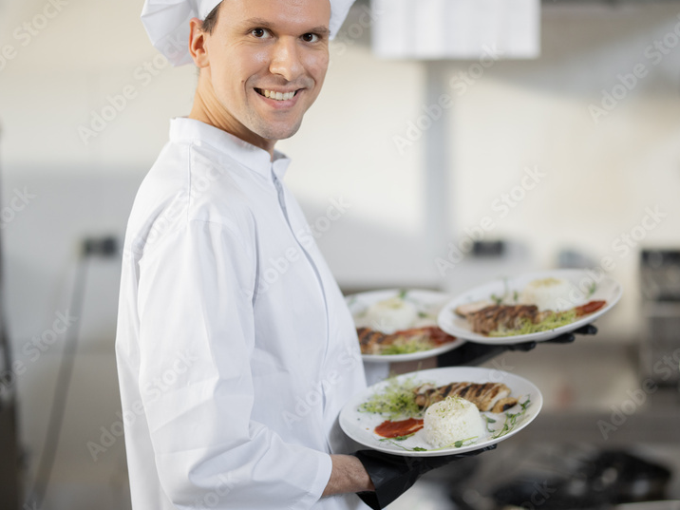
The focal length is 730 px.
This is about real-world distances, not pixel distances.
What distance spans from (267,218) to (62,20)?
1.95 metres

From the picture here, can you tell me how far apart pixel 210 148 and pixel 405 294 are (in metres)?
0.55

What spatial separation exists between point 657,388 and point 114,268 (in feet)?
5.90

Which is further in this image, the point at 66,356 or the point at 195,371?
the point at 66,356

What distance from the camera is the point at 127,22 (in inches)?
97.1

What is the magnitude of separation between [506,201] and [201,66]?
1.70m

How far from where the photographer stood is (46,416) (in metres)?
2.62

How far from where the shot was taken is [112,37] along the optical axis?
8.15 ft

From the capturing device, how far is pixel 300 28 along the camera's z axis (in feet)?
2.75

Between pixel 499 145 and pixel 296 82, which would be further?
pixel 499 145

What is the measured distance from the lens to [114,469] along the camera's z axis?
7.17 feet

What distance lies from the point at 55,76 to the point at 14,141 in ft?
0.87

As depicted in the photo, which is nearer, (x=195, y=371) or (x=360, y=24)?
(x=195, y=371)

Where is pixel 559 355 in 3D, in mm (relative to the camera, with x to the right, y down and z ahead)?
(724, 332, 2372)

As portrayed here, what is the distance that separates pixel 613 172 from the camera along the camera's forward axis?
2365 mm

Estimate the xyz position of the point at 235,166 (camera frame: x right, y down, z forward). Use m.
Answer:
(-0.13, -0.11, 0.90)

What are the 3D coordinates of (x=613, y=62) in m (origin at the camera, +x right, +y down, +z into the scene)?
(0.89, -0.63, 2.33)

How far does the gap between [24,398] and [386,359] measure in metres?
1.93

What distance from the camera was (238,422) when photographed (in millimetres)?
765

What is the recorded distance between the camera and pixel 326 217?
2.52 metres

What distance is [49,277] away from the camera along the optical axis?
8.61 ft
